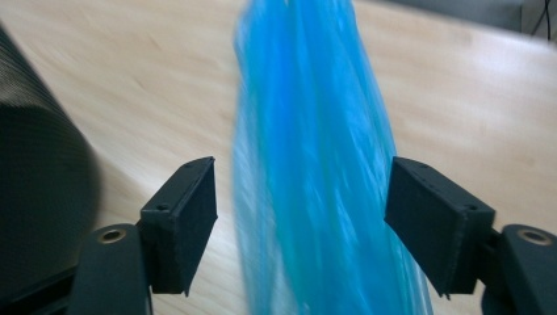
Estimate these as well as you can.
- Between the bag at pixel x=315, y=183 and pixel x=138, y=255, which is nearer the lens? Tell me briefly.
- Pixel x=138, y=255 is closest.
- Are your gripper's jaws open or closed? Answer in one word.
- Open
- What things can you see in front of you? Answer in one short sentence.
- I can see a shiny blue plastic bag or film on a light wooden surface, a dark textured object at the left, and my black gripper jaws.
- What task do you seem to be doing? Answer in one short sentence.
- I seem to be reaching to grasp or handle a piece of blue plastic on a wooden surface.
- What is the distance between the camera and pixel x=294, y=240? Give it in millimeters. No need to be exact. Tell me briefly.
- Somewhere near 178 millimetres.
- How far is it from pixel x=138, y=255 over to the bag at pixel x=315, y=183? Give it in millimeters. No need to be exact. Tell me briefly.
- Best guess: 153 millimetres.
